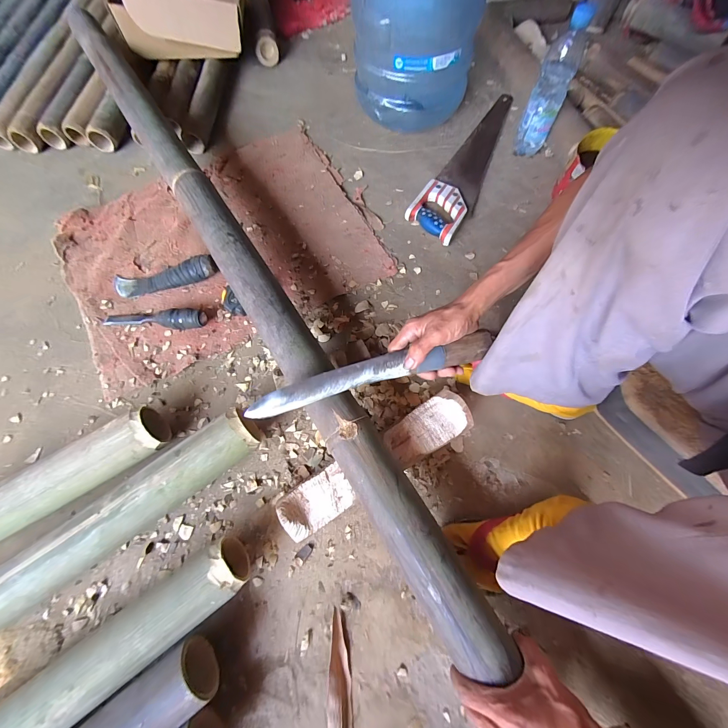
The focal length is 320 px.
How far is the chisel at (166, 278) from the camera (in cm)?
61.3
